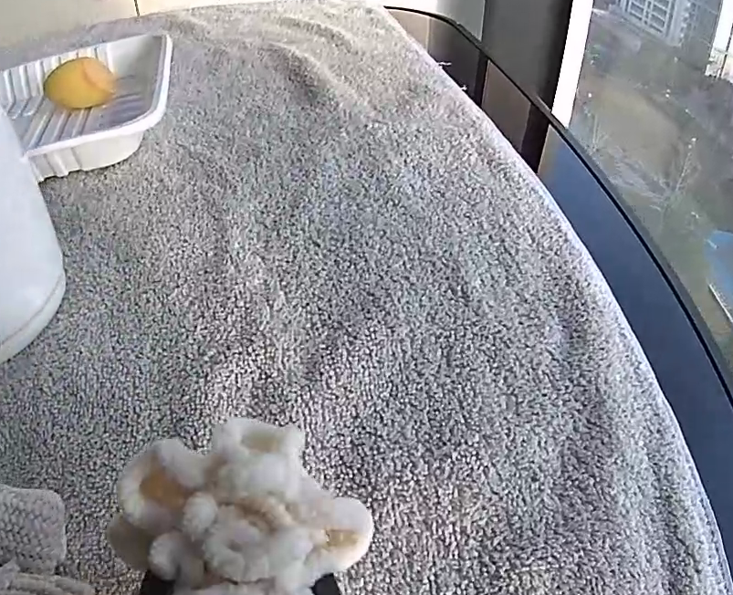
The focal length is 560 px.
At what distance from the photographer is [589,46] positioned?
674 mm

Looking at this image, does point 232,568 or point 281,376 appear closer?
point 232,568

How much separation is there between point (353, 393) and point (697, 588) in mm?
139

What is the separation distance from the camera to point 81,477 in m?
0.16

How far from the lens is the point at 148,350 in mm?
197

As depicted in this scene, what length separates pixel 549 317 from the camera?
228 mm

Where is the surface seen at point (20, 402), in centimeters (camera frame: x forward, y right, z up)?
(17.2, -12.4, -3.3)

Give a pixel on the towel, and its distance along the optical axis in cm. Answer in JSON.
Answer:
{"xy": [418, 323], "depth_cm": 21.4}

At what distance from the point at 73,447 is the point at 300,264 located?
0.12 meters

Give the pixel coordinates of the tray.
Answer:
[144,113]

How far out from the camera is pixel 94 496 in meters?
0.15

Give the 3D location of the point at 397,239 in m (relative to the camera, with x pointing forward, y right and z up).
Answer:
(0.252, 0.014, 0.026)

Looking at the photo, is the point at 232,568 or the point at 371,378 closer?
the point at 232,568

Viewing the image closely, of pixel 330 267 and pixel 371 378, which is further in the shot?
pixel 330 267

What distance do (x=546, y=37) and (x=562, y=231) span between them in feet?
1.72

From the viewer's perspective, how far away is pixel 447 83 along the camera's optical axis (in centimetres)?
40.1

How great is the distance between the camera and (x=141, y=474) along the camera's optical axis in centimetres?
10.0

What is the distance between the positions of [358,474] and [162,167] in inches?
8.18

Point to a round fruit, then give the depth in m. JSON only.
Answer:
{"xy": [78, 83], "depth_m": 0.328}

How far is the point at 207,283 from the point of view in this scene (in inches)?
8.82
